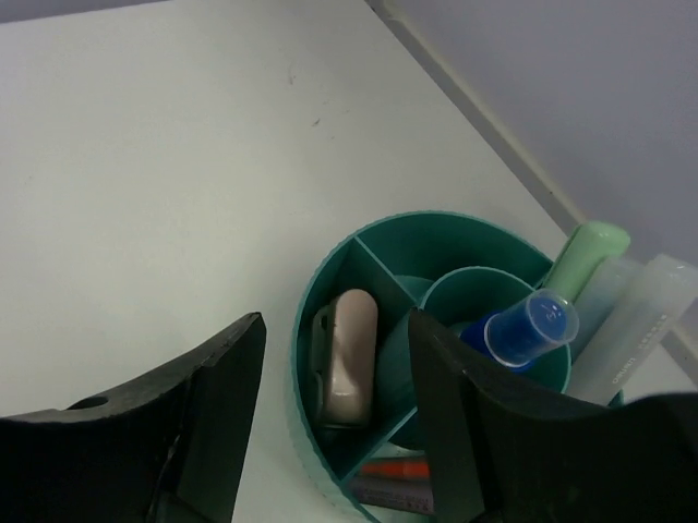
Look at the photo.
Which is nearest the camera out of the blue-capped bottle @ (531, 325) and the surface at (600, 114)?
the blue-capped bottle @ (531, 325)
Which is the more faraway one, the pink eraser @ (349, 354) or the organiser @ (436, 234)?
the organiser
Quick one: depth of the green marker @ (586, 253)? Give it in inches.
7.2 in
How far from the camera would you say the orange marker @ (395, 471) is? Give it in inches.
7.6 in
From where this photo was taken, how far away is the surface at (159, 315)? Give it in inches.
10.0 in
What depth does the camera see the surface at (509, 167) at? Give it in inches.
15.8 in
